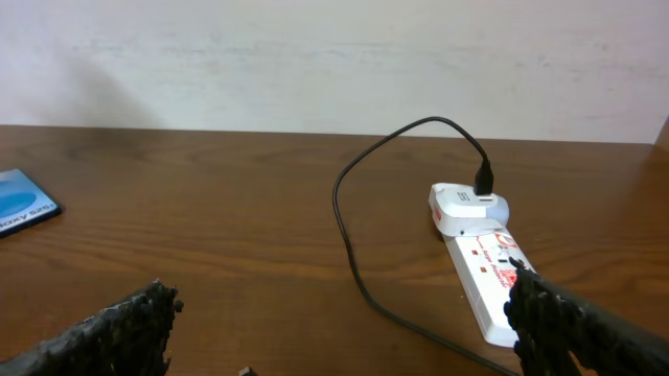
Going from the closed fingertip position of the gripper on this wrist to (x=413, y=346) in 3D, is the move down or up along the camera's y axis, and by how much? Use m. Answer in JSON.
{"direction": "down", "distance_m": 0.089}

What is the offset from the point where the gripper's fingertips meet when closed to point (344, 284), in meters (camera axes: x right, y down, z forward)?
(0.012, 0.056, 0.219)

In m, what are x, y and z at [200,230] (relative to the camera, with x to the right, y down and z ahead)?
(-0.146, 0.049, 0.376)

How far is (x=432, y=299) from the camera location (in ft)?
0.981

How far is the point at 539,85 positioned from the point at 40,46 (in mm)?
811

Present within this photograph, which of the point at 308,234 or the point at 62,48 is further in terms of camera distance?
the point at 62,48

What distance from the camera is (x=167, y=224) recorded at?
1.261 feet

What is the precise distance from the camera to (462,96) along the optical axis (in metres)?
0.562

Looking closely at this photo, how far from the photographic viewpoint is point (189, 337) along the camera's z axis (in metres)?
0.266

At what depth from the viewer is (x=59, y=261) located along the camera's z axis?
333mm

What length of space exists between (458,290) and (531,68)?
418 mm

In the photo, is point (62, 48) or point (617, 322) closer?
point (617, 322)

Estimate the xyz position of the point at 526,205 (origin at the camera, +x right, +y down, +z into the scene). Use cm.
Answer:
(24.5, 2.4, 42.4)

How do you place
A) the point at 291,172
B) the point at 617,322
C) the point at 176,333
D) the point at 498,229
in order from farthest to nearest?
the point at 291,172
the point at 498,229
the point at 176,333
the point at 617,322

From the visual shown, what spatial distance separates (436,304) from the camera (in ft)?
0.967

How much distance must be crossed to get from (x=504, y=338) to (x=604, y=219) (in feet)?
0.828

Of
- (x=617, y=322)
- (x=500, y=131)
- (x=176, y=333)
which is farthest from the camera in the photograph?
(x=500, y=131)

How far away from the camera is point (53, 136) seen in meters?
0.581

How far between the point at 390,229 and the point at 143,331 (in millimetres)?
321

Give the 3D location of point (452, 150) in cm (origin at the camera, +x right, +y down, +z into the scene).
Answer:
(19.7, -5.8, 55.1)

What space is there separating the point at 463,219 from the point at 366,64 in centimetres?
31.6

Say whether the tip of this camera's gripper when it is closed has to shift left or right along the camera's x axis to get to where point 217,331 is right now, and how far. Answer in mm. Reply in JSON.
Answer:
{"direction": "left", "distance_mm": 91}

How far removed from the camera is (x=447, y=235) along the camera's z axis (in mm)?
348

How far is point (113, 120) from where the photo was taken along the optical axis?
1.975 ft

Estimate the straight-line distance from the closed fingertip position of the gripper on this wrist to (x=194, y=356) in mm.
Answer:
209

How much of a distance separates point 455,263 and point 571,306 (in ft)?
0.899
